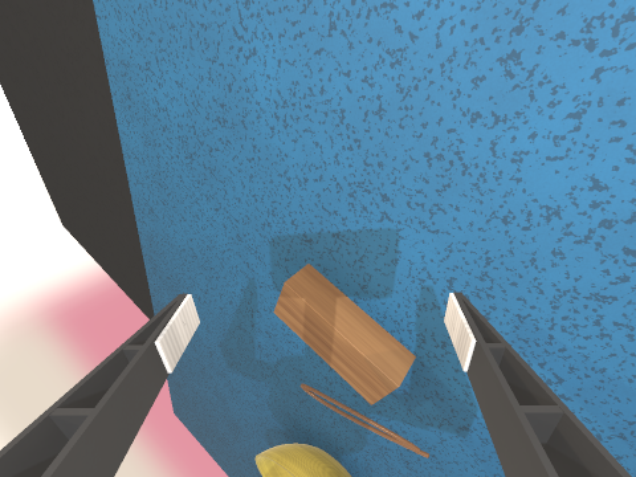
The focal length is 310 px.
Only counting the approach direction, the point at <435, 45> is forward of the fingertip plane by thirty-seven millimetres.
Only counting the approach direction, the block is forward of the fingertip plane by forty-one millimetres.
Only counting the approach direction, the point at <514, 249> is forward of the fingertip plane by sixteen millimetres.
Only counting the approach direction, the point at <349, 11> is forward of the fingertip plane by fifty-eight millimetres.
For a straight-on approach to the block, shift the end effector nine millimetres to the right and fifty-eight millimetres down.
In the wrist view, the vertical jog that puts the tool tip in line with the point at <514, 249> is seventeen millimetres up.
